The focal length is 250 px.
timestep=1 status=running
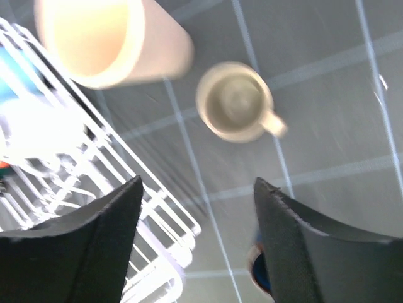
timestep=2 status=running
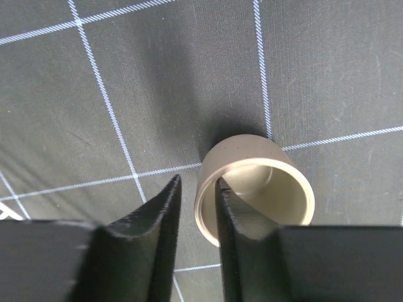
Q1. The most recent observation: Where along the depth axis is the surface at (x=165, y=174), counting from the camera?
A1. 7.5 inches.

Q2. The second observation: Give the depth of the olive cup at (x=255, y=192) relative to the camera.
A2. 7.5 inches.

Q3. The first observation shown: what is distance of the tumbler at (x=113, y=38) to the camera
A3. 9.1 inches.

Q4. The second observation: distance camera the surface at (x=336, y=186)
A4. 7.6 inches.

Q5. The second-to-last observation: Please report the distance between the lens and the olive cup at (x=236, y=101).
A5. 10.8 inches.

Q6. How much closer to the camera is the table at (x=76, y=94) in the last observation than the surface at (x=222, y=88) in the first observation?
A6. 3.9 inches.

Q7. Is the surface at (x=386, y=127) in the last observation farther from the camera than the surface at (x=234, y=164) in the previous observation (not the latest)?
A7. Nope.

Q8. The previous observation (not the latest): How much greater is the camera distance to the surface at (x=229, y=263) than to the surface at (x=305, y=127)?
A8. 2.7 inches.

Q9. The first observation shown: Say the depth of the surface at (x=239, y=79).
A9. 10.2 inches.

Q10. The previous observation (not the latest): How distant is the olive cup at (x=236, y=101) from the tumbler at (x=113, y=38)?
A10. 5.4 inches.

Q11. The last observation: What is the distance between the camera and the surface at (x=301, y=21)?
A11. 5.7 inches.

